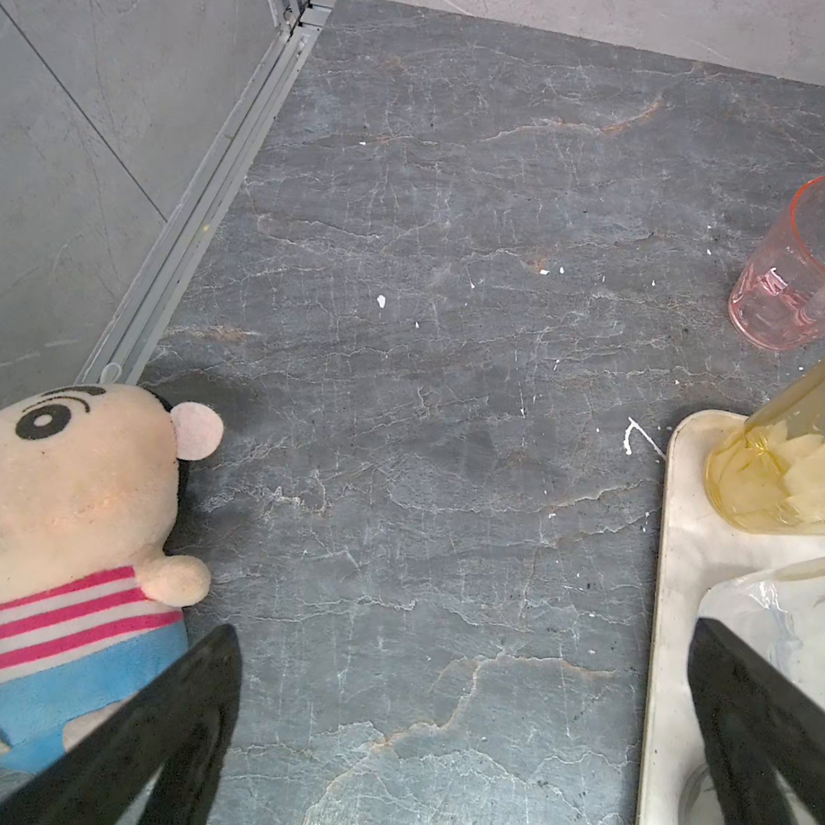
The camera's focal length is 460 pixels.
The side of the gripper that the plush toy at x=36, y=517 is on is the left.
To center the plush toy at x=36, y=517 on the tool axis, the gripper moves 20 centimetres to the left and 5 centimetres down.
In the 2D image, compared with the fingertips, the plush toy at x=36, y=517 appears higher.
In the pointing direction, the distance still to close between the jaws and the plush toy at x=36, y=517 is 10 centimetres.
